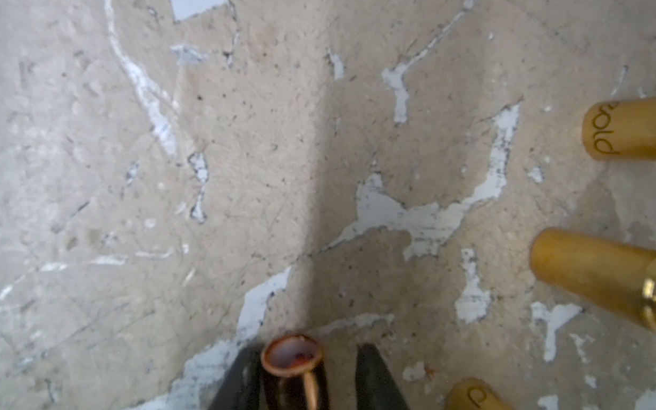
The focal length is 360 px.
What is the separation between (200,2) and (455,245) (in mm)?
99

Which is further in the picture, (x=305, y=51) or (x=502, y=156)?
(x=502, y=156)

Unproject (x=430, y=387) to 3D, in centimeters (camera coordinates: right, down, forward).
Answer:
(3.2, 5.3, 12.3)

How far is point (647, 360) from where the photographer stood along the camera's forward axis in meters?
0.154

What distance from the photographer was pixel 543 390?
139 millimetres

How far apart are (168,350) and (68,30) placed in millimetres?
77

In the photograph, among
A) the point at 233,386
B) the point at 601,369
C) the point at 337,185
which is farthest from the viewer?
the point at 601,369

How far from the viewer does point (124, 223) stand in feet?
0.285

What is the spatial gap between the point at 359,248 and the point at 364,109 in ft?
0.124

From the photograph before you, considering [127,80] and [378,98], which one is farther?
[378,98]

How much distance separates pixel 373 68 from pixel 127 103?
66 millimetres

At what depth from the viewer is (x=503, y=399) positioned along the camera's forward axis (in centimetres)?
13.3

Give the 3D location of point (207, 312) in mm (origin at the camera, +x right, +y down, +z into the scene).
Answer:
(-32, 26, 97)

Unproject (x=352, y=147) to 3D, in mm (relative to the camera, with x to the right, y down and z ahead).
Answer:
(7, -16, 102)

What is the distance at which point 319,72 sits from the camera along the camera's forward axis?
3.79 inches

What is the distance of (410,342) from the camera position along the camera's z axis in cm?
11.8

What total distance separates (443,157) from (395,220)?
0.078 ft

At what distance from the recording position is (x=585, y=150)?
13.0 cm

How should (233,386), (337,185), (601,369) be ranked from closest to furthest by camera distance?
(233,386), (337,185), (601,369)

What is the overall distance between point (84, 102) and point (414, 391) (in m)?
0.121

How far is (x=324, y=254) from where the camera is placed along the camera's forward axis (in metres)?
0.105

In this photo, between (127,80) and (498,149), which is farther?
(498,149)

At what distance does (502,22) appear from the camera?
0.112 meters
